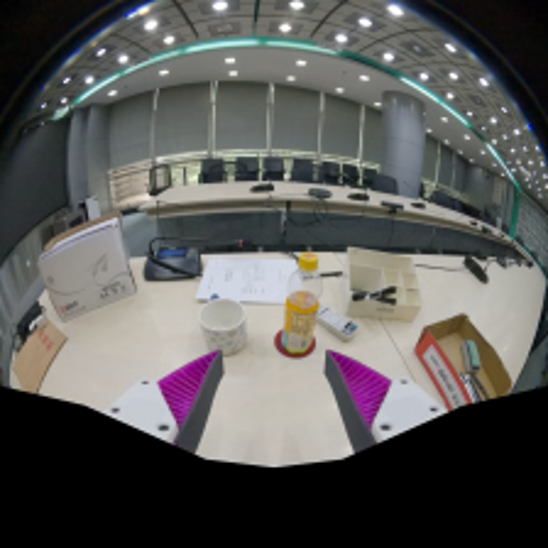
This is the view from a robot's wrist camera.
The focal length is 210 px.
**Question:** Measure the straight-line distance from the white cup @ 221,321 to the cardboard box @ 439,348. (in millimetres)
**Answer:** They're about 490 millimetres apart.

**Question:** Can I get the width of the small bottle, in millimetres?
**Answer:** About 53 millimetres, judging by the image.

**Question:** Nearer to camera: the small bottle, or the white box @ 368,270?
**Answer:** Should be the small bottle.

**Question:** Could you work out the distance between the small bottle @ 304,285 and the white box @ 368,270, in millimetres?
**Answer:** Estimated: 307 millimetres.

